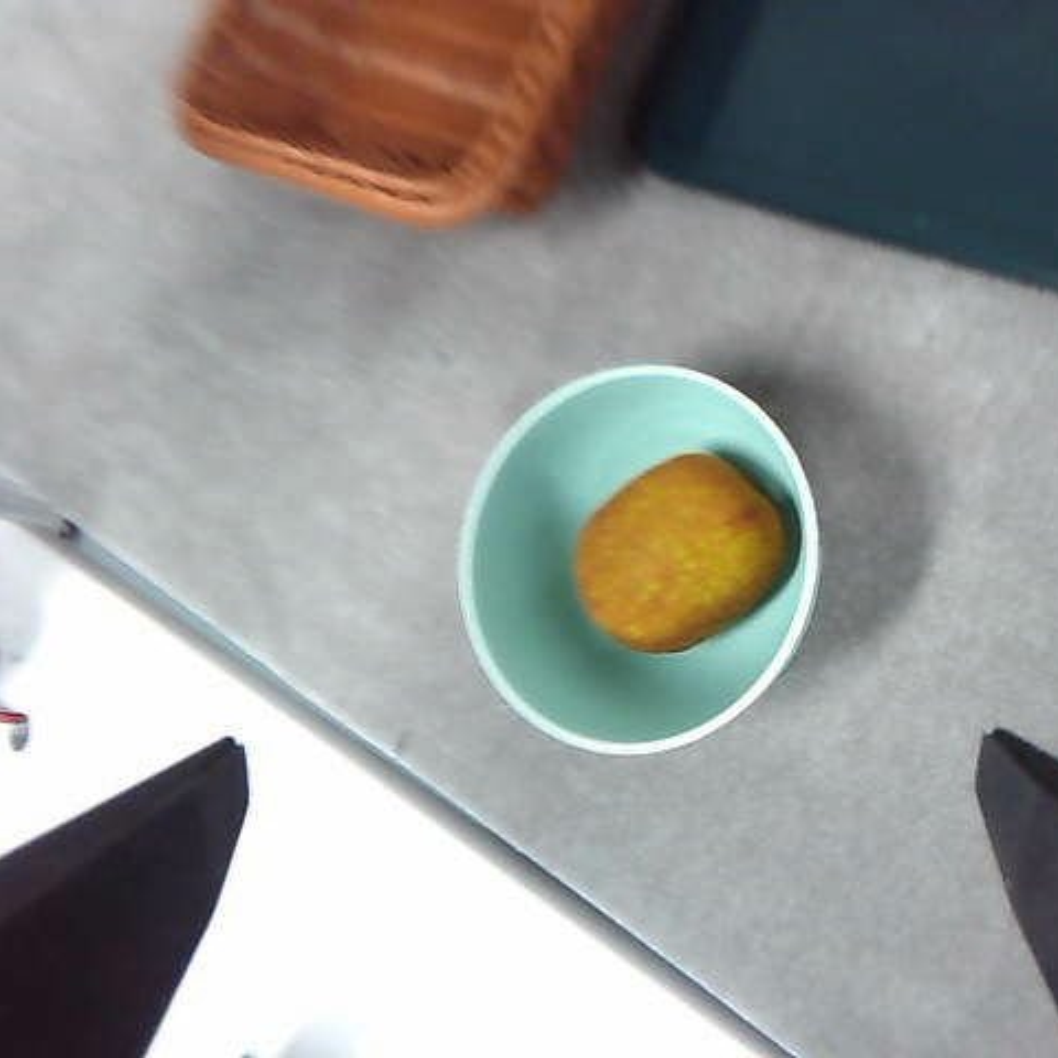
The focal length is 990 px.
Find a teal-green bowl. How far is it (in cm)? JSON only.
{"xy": [602, 695], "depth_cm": 32.9}
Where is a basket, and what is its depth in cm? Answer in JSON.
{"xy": [426, 111], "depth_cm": 43.5}
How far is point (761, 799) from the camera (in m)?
0.33
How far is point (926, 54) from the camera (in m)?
0.34
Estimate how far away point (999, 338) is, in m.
0.32
